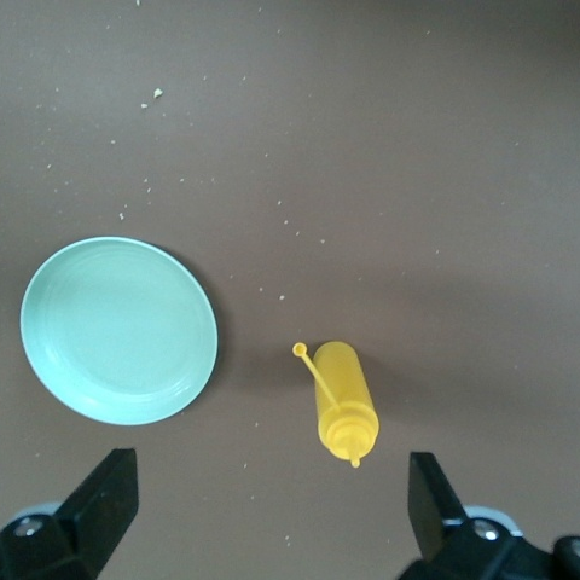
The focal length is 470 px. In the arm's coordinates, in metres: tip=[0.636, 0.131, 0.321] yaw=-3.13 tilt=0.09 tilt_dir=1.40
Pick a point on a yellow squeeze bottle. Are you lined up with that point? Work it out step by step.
Yellow squeeze bottle: at (347, 416)
Going straight down, the gripper lands at: (299, 285)
Error right in the image ≈ 0.037 m
Error up in the image ≈ -0.073 m
Image right, in the arm's axes = (cos(yaw), sin(yaw)) = (cos(-3.13), sin(-3.13)) = (-1.000, -0.012)
Image up, in the arm's axes = (-sin(yaw), cos(yaw)) = (0.012, -1.000)
Move = error right × image right + error up × image up = 0.037 × (-1.000, -0.012) + (-0.073) × (0.012, -1.000) = (-0.038, 0.073) m
Goal = tip + move = (0.636, 0.131) + (-0.038, 0.073) = (0.598, 0.204) m
Length of the move = √((-0.038)² + 0.073²) = 0.082 m
Lined up (within 0.02 m)? 0.082 ≥ 0.02, so no
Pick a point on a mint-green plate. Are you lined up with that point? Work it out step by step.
Mint-green plate: at (119, 326)
Going straight down, the gripper lands at: (299, 285)
Error right in the image ≈ -0.189 m
Error up in the image ≈ -0.041 m
Image right, in the arm's axes = (cos(yaw), sin(yaw)) = (cos(-3.13), sin(-3.13)) = (-1.000, -0.012)
Image up, in the arm's axes = (-sin(yaw), cos(yaw)) = (0.012, -1.000)
Move = error right × image right + error up × image up = -0.189 × (-1.000, -0.012) + (-0.041) × (0.012, -1.000) = (0.189, 0.043) m
Goal = tip + move = (0.636, 0.131) + (0.189, 0.043) = (0.825, 0.174) m
Length of the move = √(0.189² + 0.043²) = 0.194 m
Lined up (within 0.02 m)? 0.194 ≥ 0.02, so no
